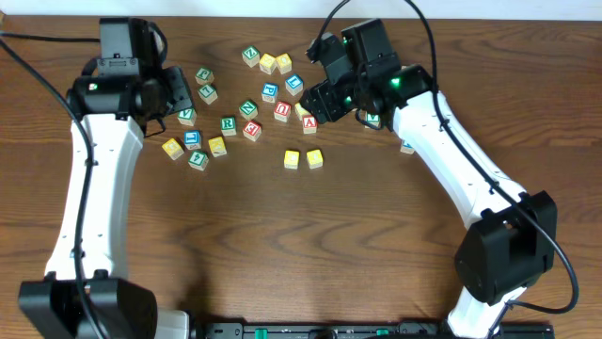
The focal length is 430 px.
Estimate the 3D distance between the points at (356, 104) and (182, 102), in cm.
27.0
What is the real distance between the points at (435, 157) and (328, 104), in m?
0.242
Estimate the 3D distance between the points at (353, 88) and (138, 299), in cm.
43.0
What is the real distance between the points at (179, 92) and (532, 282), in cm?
54.6
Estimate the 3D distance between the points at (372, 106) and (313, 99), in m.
0.160
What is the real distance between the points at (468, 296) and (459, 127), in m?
0.235
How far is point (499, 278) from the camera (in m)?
0.468
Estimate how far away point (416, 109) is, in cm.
53.5
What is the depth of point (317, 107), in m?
0.724
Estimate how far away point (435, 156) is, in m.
0.519
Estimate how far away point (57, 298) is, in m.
0.434
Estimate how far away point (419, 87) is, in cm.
55.4
